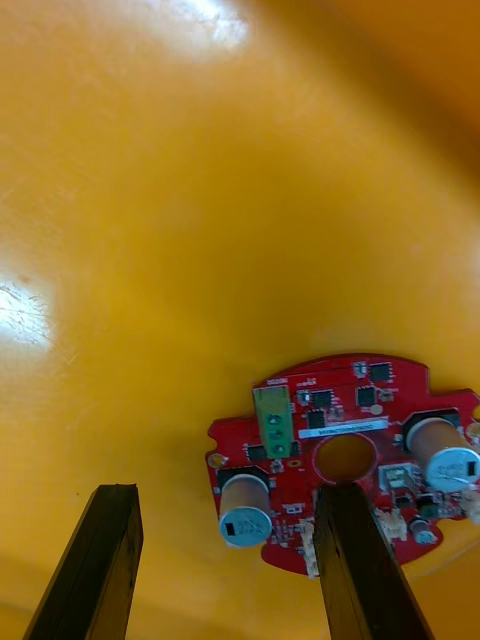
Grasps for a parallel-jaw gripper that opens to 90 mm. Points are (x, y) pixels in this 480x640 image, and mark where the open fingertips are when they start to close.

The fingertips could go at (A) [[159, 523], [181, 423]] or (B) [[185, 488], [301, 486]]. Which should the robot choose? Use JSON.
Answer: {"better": "B", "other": "misses"}

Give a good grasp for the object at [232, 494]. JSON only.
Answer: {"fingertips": [[186, 493], [301, 495]]}

